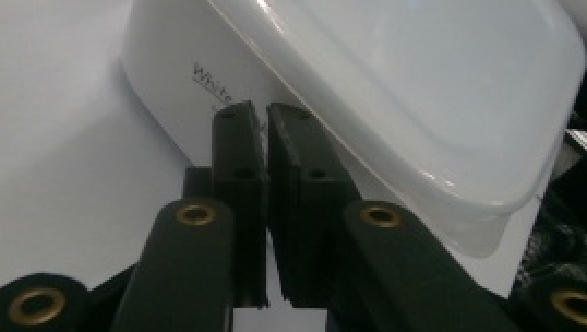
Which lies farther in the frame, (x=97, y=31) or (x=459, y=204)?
(x=97, y=31)

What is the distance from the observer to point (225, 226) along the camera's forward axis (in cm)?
7.4

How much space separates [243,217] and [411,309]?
35 mm

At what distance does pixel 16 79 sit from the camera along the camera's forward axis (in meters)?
0.130

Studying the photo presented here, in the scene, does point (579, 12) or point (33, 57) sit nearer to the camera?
point (33, 57)

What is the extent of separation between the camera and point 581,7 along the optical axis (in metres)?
0.389

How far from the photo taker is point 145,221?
135 millimetres

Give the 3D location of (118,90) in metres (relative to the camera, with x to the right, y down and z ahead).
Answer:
(-0.057, -0.025, 0.148)

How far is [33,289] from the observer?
60 mm

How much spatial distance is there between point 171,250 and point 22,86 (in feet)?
0.314

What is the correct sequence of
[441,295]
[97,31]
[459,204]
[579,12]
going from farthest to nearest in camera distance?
[579,12] > [97,31] > [459,204] > [441,295]

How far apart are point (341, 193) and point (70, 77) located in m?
0.101

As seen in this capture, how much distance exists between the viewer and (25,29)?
0.138 m

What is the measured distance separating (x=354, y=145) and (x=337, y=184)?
2.9cm

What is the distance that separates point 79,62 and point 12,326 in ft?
0.362

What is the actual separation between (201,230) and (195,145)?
7.7 centimetres

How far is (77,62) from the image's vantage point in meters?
0.144

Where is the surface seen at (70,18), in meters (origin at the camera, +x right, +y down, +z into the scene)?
(-0.074, -0.049, 0.149)

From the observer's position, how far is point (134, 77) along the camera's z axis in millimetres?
149

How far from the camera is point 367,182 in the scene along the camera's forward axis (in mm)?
117

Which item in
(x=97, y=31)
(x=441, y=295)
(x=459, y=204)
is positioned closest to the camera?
(x=441, y=295)

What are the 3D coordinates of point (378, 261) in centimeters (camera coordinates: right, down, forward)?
(1.2, 1.3, 6.9)
